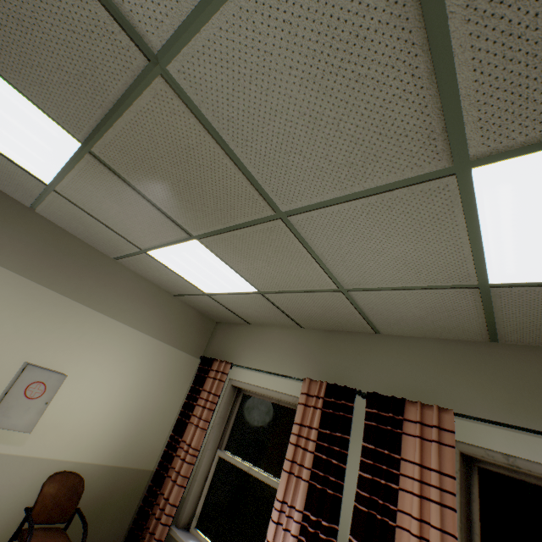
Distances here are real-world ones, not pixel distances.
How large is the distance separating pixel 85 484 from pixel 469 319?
179 inches

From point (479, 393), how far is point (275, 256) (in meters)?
2.06

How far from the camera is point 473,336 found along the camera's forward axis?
2.40 meters

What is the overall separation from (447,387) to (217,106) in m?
2.82

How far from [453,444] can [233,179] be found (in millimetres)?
2545

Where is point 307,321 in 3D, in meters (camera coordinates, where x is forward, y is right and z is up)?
(3.39, 0.46, -0.63)

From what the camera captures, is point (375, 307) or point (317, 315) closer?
point (375, 307)

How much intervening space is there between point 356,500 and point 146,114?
3183 millimetres

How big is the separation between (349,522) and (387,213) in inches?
101

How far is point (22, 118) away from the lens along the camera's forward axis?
1.79 meters

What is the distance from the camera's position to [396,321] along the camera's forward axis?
103 inches

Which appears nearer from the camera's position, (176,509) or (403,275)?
(403,275)

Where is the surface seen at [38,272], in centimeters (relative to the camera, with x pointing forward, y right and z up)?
(308, -264, -1)

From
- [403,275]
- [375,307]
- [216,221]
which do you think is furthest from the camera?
[375,307]

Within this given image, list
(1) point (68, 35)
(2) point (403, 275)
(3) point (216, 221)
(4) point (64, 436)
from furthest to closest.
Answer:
(4) point (64, 436) > (3) point (216, 221) > (2) point (403, 275) > (1) point (68, 35)

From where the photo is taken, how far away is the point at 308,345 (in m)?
3.50

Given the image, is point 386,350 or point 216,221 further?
point 386,350

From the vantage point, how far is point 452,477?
2.01m

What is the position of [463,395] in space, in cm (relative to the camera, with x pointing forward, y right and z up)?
(233, 166, -107)

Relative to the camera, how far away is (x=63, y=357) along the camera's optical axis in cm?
319

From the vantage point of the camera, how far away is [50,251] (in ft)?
10.4

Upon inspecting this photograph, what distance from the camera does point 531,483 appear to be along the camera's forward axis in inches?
77.5

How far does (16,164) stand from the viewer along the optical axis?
235cm
